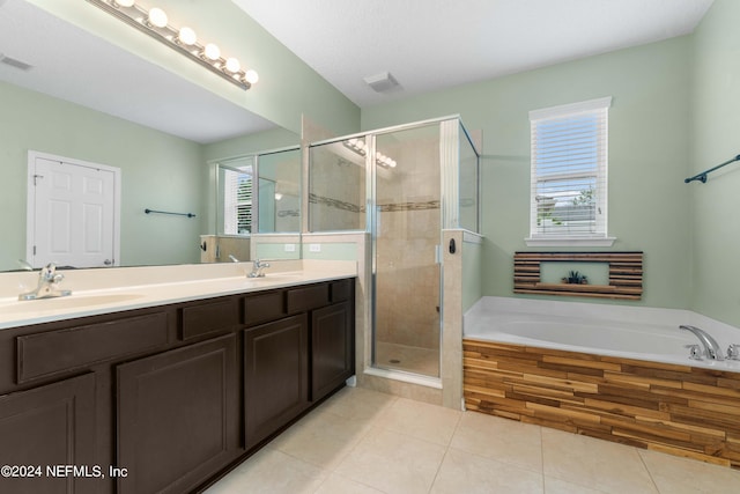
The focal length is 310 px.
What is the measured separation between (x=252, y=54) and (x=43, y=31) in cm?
123

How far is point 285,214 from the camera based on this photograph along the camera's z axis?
2602 mm

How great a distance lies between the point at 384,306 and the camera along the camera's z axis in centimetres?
264

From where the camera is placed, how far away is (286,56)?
2.63 m

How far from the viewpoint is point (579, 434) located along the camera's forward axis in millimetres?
1857

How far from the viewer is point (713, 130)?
2160 mm

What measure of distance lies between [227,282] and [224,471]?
92cm

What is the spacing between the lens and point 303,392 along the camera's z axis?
1931mm

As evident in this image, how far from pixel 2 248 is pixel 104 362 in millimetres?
675

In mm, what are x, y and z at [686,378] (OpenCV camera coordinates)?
(1665, 694, 1658)

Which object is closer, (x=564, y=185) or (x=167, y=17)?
(x=167, y=17)

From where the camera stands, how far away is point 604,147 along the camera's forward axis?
8.92ft

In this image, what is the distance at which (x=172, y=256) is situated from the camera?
178cm

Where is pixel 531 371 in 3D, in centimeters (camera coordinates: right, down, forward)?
(102, 79, 199)

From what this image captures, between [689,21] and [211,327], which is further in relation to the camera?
[689,21]

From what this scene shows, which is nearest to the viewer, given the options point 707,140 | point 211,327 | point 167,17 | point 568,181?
point 211,327

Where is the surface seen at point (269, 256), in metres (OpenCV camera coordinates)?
(-0.78, 0.07, 2.46)

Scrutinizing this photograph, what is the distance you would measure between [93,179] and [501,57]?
304cm

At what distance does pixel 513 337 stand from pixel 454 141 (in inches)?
57.0

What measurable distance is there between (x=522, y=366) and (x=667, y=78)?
258 cm

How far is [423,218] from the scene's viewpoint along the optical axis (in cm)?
255

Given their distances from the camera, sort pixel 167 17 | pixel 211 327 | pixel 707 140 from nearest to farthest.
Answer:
pixel 211 327
pixel 167 17
pixel 707 140
